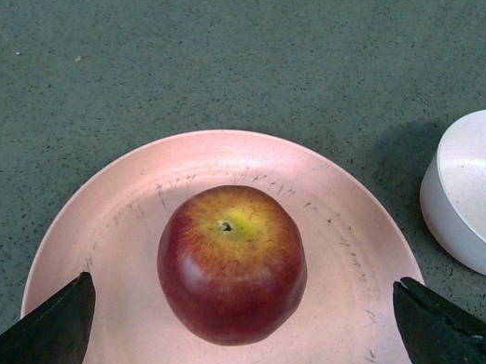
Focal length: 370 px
Q1. Does the bowl at x=463, y=186 sit on the left-hand side of the gripper in this picture? Reply YES or NO.
A1. NO

Q2. how far to the apple from the fingertips
[centimeters]
A2. roughly 6.2 cm

Q3. Quick check: fingertips to the bowl at x=463, y=186, along the approach axis, how far? [centimeters]
A3. roughly 16.2 cm

